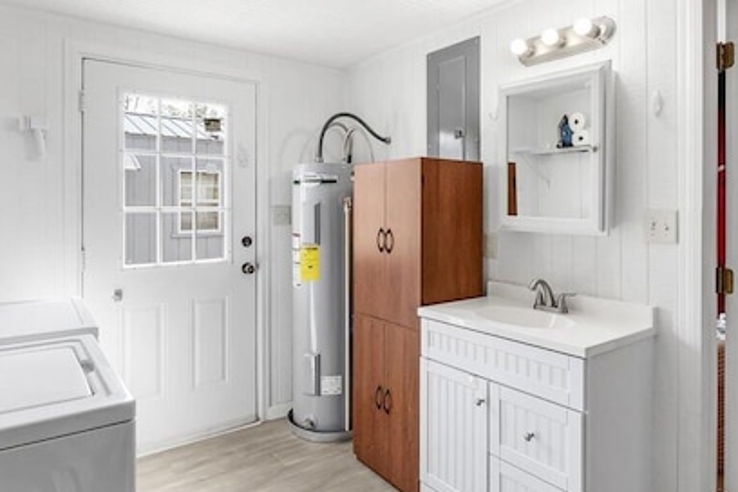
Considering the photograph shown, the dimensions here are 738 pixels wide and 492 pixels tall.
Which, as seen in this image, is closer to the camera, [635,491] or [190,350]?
[635,491]

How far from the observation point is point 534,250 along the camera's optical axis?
2.42m

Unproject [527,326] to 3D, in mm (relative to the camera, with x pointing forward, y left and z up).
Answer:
(2050, -621, -309)

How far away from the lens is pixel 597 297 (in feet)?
7.02

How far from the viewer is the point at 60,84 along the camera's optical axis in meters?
2.67

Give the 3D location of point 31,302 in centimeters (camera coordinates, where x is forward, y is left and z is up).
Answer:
(253, 158, -26)

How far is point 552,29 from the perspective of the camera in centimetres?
219

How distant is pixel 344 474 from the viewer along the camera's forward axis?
2.75 m

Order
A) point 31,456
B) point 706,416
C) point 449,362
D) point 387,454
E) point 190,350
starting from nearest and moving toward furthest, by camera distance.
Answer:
point 31,456 → point 706,416 → point 449,362 → point 387,454 → point 190,350

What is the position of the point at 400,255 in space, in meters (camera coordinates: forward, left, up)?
(2.50, -0.15, -0.04)

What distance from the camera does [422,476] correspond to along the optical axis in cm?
239

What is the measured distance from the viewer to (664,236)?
190 centimetres

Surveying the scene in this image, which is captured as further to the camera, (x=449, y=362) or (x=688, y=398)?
(x=449, y=362)

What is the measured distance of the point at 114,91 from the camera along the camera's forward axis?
9.27 feet

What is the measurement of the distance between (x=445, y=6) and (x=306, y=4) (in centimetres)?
69

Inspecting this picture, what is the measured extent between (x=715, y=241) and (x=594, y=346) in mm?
617

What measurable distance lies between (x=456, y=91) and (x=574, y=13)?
76cm

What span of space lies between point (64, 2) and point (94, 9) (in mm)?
135

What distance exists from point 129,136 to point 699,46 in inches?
108

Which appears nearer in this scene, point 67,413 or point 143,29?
point 67,413

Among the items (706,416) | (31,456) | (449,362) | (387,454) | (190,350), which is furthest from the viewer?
(190,350)

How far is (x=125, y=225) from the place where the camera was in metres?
2.90

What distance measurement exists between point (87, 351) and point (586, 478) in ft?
5.36
